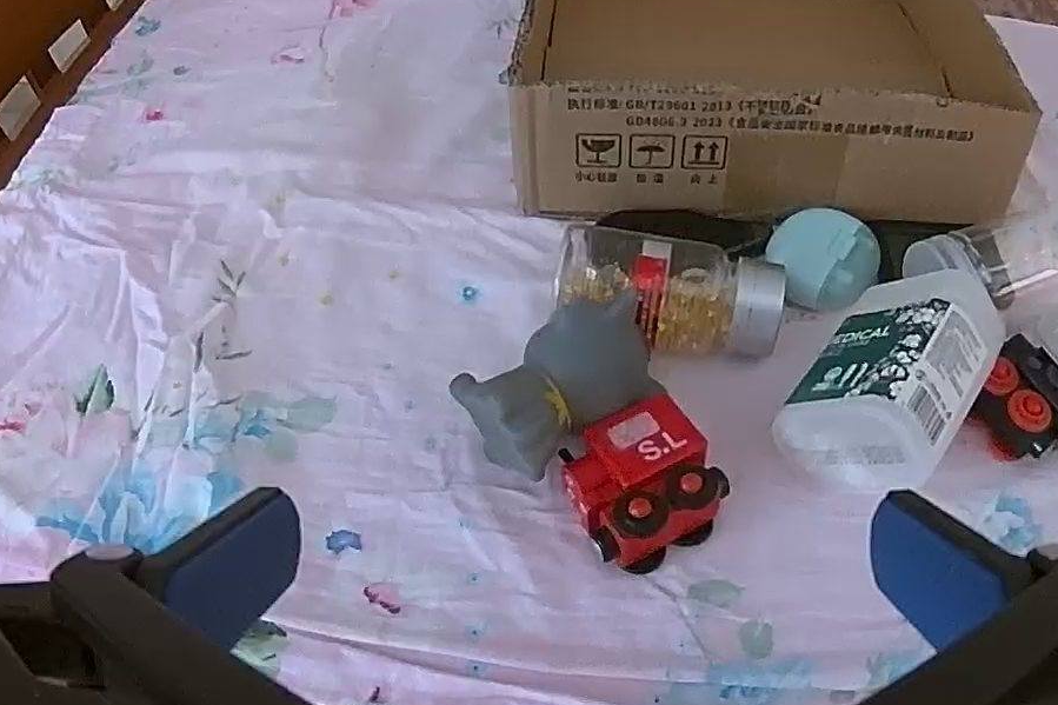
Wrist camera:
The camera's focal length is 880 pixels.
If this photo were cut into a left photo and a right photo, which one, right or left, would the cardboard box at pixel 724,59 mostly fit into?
right
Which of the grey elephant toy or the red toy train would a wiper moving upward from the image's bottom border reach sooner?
the red toy train
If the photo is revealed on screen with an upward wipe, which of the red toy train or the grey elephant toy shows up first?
the red toy train
